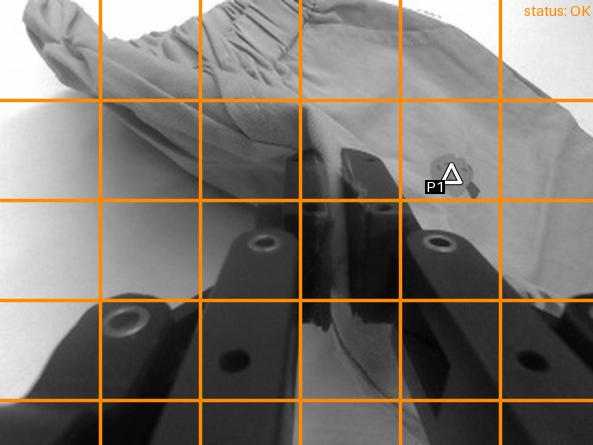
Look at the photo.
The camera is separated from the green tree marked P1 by 22.8cm.
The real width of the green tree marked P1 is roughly 2.9cm.
